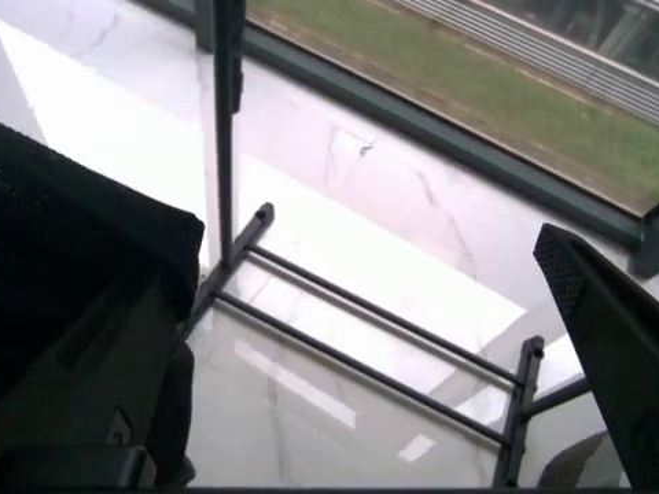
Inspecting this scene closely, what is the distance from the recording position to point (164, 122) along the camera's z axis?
45.06 inches

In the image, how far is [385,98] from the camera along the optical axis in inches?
50.95

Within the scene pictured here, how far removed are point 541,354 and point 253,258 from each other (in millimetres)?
672

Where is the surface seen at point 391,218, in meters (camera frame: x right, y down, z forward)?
(0.159, -0.072, 1.132)

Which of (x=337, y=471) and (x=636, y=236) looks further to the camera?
(x=636, y=236)

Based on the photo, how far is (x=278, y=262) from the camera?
3.250ft

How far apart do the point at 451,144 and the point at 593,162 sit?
38.3 centimetres

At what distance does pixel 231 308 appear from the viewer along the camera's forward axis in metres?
0.918

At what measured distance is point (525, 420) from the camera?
0.871m

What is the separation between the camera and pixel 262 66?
134.5cm

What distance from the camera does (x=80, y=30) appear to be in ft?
4.141

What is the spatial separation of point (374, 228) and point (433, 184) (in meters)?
0.248

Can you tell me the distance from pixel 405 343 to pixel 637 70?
32.65 inches

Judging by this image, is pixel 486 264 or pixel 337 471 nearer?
pixel 337 471

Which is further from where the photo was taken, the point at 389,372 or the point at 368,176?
the point at 368,176

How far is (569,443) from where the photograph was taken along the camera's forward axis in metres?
0.900

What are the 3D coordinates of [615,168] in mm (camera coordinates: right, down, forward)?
(767, -212, 1175)

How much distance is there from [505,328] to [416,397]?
0.293 m

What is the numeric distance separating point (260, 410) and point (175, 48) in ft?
3.500

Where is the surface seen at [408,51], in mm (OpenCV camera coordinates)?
(217, -538, 1213)

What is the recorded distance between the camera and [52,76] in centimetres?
115.0
